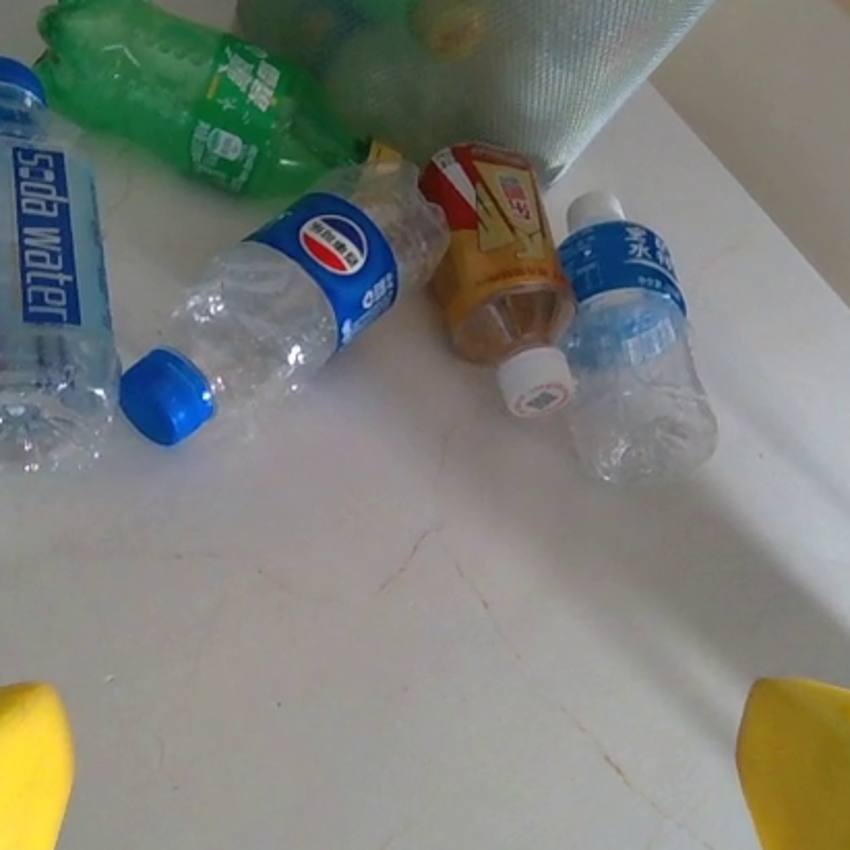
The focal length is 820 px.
Question: Which direction, right or left from the camera's perspective, does the blue-labelled bottle @ (x=13, y=358) travel if someone pushes it directly toward the green bottle @ (x=230, y=112)?
1: left
2: right
Answer: 2

Question: After exchanging the two side halves of this picture, would the left half contain the green bottle @ (x=230, y=112)?
1: no
2: yes
Answer: 1

Question: To get rid of the blue-labelled bottle @ (x=13, y=358) with a single half-width crop, which side should I cut away, right or left?
1: left
2: right
Answer: 1

Question: If this scene were split into depth-ordered layers for compositing, would the layer for the green bottle @ (x=230, y=112) sit below the layer for the blue-labelled bottle @ (x=13, y=358)?
1: yes
2: no
Answer: 1

